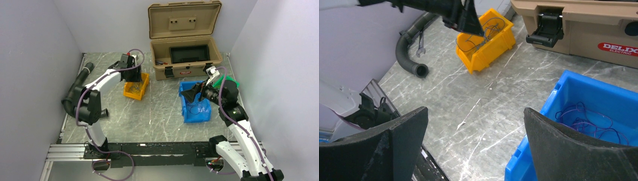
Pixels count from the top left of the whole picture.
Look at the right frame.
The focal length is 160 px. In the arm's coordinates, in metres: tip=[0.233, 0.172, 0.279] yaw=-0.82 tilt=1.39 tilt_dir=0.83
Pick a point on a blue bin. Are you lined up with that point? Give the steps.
Blue bin: at (597, 87)
Spot straight below the gripper: (528, 151)
Error right in the picture ≈ 0.140 m
Error up in the picture ≈ 0.076 m
Picture right, in the arm's axes = (cos(yaw), sin(yaw)) = (cos(-0.82), sin(-0.82)) = (0.682, -0.731)
Picture up, in the arm's axes = (-sin(yaw), cos(yaw)) = (0.731, 0.682)
Move = error right × picture right + error up × picture up = 0.140 × (0.682, -0.731) + 0.076 × (0.731, 0.682) = (0.151, -0.051) m
New position = tip + move = (0.233, 0.172) + (0.151, -0.051) = (0.384, 0.121) m
Distance to move = √(0.151² + (-0.051)²) = 0.159 m
Lined up (within 0.02 m)? 0.159 ≥ 0.02, so no
